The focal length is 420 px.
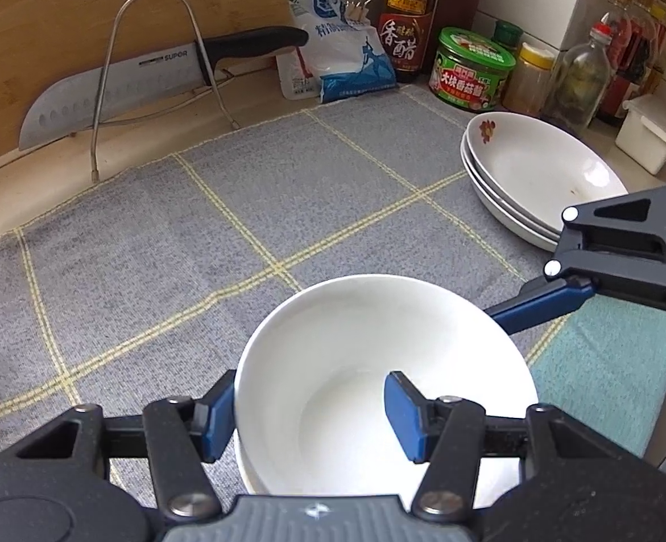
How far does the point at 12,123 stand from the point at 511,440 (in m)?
0.364

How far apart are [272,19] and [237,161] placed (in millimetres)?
172

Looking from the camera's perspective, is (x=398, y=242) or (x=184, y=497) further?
(x=398, y=242)

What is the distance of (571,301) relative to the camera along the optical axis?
0.497ft

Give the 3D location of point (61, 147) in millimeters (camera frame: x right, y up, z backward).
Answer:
(-268, 124, -345)

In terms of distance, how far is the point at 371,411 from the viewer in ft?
0.575

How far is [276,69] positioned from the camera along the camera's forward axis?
49.1 cm

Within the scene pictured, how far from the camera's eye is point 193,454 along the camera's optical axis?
0.252ft

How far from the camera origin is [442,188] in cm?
36.8

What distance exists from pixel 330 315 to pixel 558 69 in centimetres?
50.2

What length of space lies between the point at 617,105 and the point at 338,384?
0.702m

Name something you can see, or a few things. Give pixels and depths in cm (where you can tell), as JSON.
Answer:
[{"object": "wire rack", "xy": [109, 52]}, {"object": "grey checked cloth", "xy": [150, 250], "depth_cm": 27.4}, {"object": "salt bag", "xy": [344, 45], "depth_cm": 43.0}, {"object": "cutting board", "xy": [93, 11], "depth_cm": 25.4}, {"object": "plain white bowl", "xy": [367, 352], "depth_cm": 18.2}]

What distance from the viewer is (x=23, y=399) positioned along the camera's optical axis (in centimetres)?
18.8

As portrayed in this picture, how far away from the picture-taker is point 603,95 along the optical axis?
44.1cm

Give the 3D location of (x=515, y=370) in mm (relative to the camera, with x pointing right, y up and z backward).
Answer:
(73, -39, -154)

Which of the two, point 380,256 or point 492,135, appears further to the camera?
point 492,135

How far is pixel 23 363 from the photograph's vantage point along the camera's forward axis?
20.3 cm

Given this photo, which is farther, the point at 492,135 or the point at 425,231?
the point at 492,135
